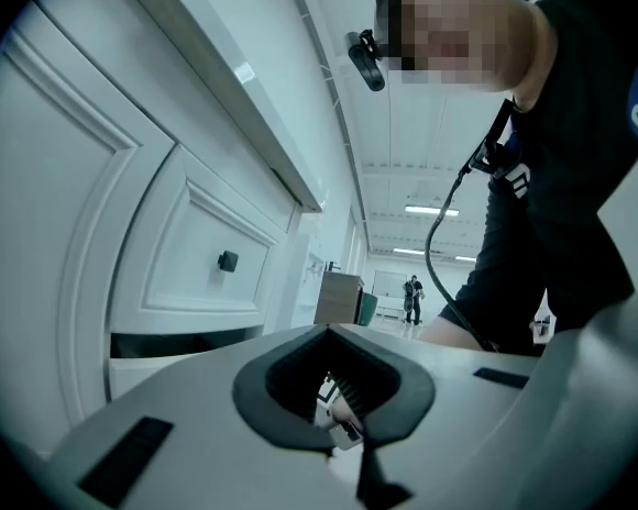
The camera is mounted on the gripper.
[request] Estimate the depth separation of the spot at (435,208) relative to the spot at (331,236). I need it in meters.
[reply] 0.99
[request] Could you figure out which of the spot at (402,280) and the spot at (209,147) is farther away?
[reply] spot at (402,280)
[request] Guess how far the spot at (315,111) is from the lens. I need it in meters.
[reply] 1.33
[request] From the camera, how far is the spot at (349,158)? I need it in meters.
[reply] 2.77
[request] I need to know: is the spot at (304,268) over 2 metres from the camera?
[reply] nope
